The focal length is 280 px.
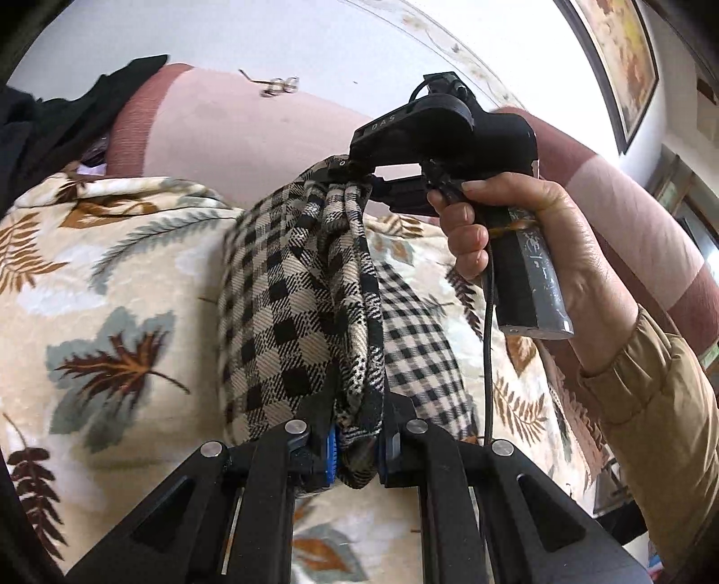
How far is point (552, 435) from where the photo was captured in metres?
0.35

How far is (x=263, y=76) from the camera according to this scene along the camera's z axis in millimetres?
480

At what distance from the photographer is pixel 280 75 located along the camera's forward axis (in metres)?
0.50

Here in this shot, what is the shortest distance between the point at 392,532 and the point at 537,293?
231 millimetres

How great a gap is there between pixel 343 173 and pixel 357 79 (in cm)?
62.1

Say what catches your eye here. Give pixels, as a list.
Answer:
- leaf-patterned blanket [113, 279]
- black-and-cream checked garment [306, 306]

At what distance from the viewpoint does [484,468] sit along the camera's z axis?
6.3cm

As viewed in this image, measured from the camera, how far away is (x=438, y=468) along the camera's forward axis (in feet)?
0.20

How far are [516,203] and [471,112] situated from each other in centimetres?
6.6

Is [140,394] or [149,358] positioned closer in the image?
[140,394]

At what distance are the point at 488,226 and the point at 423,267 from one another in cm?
42.5

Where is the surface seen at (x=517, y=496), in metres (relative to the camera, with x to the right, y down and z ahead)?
(0.039, 0.048, 0.046)

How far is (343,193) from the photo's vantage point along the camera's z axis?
0.18 m

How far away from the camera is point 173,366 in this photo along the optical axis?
0.20m

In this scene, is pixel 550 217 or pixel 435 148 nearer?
pixel 550 217

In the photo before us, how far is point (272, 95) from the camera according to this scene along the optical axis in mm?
393

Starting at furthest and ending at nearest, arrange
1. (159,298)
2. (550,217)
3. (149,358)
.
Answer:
(159,298)
(149,358)
(550,217)

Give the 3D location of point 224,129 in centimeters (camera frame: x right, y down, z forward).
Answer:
(-22.0, -28.4, 35.3)
